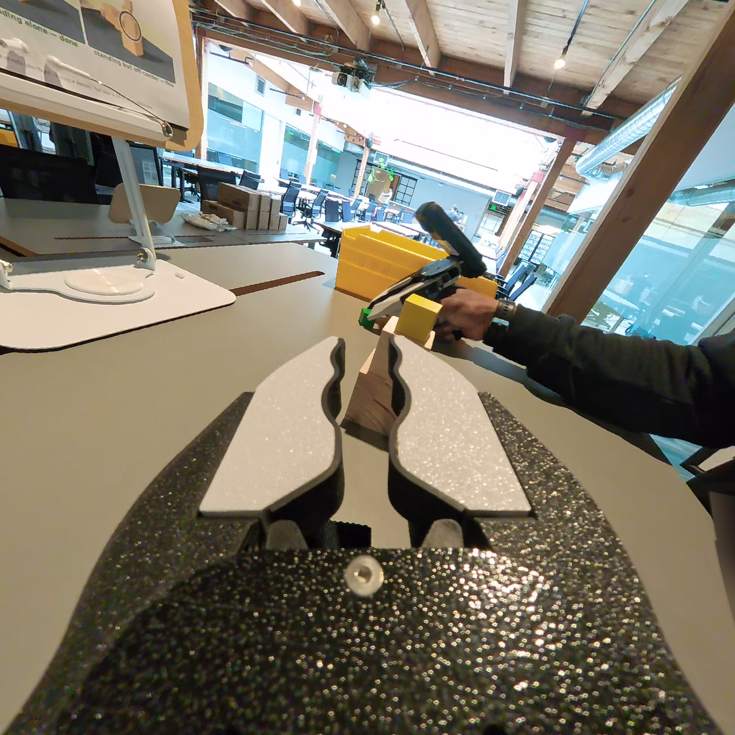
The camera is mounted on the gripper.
What's the range from the camera to the grey table located at (x=119, y=397), in inches?

about 8.5 inches

From the camera, how far is the surface at (x=721, y=675), in inches?

about 6.9 inches

What depth would a depth sensor at the camera report for the surface at (x=0, y=420), in inches?

about 7.0 inches

What's the camera's distance to the surface at (x=81, y=139), in inches?

about 103.6 inches

What's the depth to the big plain wooden cube located at (x=371, y=401), in inches?

about 9.9 inches

How much distance separates the camera from the green cube located at (x=365, y=318), in inches?

about 17.8 inches

